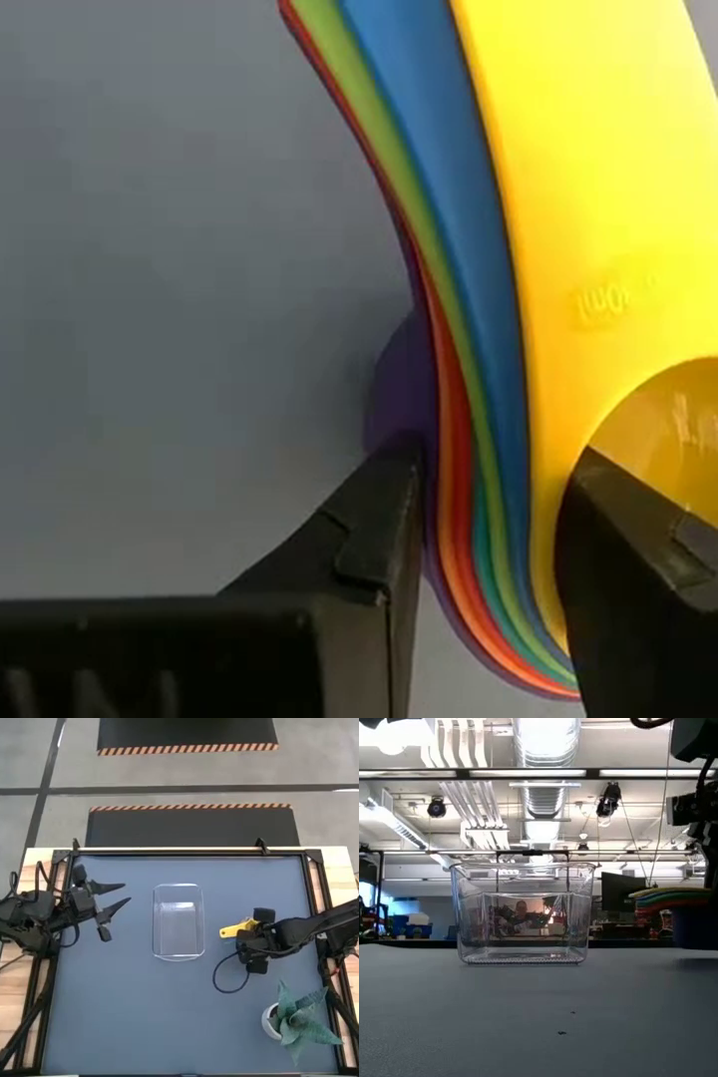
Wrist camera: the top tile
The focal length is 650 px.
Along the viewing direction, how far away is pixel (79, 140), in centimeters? 14.7 centimeters.
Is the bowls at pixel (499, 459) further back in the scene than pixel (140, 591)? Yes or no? No.
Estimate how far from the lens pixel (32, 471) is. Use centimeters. 14.9 centimeters.
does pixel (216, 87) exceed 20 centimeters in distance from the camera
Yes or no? No.
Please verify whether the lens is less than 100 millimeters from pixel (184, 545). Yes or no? No.
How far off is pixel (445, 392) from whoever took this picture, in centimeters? 9.3 centimeters.
